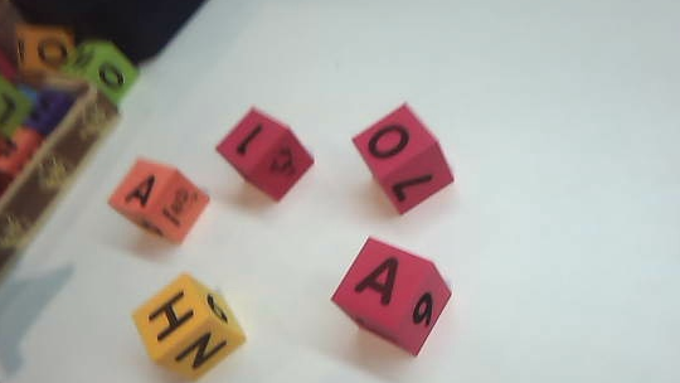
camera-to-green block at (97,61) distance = 627 mm.
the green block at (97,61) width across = 48 mm.
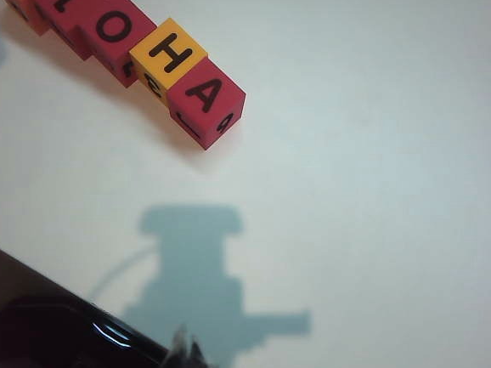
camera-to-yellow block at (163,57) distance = 341 mm.
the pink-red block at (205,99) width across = 65 mm.
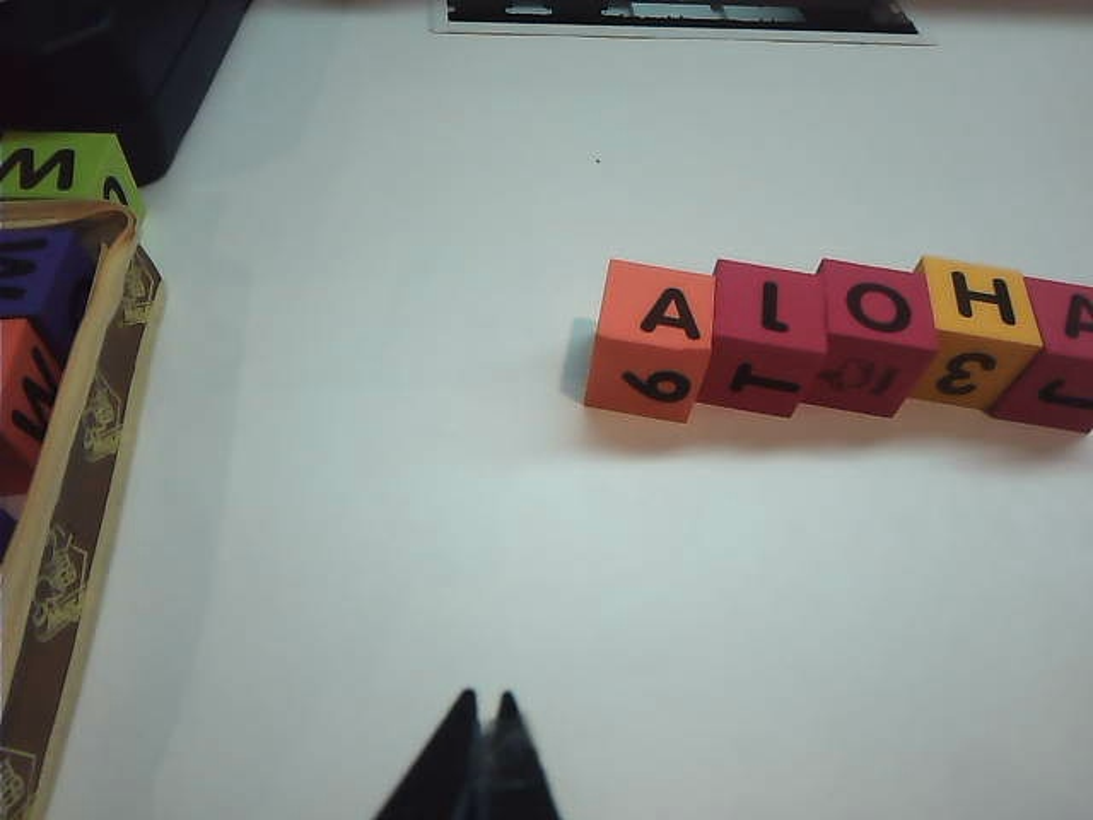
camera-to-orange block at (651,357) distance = 341 mm.
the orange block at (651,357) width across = 50 mm.
